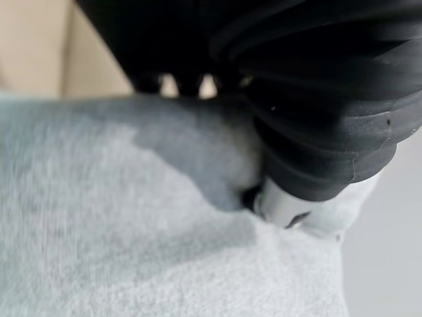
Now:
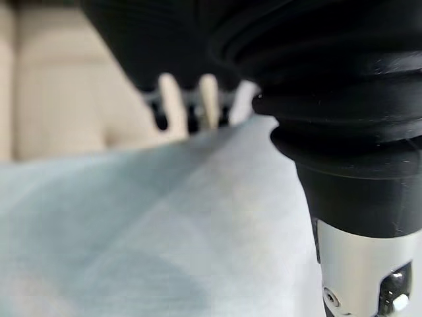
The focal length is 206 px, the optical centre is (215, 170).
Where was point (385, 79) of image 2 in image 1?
on the gripper
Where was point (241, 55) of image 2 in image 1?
on the gripper
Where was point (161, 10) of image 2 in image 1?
on the gripper
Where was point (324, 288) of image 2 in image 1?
moved
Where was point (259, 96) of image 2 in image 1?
on the gripper
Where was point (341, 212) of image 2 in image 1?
on the gripper
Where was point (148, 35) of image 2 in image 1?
on the gripper
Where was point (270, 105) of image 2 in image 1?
on the gripper
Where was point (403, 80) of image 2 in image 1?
on the gripper
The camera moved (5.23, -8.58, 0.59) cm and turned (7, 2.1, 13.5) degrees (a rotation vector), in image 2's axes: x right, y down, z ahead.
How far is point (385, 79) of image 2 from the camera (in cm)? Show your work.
Same point in image 1: it moves with the camera, so can't triangulate
Depth by eye ≈ 4.6 cm
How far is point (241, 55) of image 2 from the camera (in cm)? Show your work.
Same point in image 1: it moves with the camera, so can't triangulate
Depth by eye ≈ 6.6 cm
